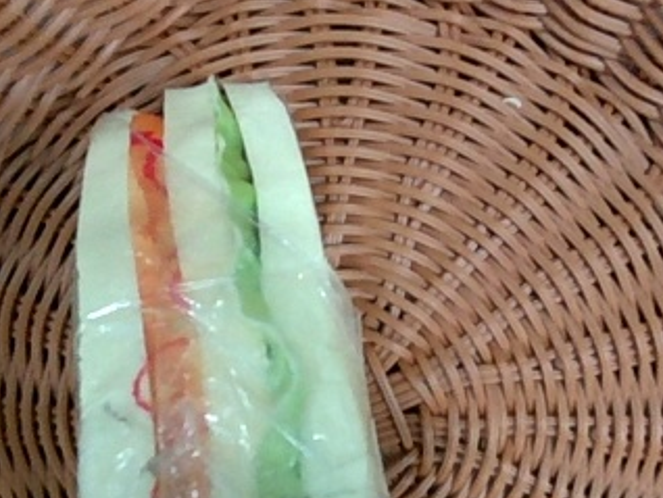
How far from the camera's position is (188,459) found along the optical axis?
0.13 metres

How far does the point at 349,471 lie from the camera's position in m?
0.13

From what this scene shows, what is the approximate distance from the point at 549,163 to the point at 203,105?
3.44 inches

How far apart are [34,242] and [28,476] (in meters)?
0.07

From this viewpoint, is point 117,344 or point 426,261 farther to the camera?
point 426,261

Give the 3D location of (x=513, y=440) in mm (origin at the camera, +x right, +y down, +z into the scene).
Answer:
(48, 50, 209)

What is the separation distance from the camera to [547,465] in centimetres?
20.8

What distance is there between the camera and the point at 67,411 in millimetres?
221

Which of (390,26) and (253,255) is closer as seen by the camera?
(253,255)

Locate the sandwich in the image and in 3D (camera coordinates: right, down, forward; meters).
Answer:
(230, 444), at (-0.016, 0.031, 0.129)

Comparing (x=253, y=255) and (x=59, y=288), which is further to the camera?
(x=59, y=288)

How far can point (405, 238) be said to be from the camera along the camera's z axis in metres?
0.21

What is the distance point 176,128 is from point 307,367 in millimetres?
65

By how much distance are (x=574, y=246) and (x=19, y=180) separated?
14.5 cm

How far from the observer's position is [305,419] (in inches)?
5.29

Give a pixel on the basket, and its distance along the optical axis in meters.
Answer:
(618, 176), 0.204 meters

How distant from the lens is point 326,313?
151 millimetres

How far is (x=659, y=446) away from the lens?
0.20m

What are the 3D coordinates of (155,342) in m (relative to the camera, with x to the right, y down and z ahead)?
(-0.031, 0.016, 0.142)
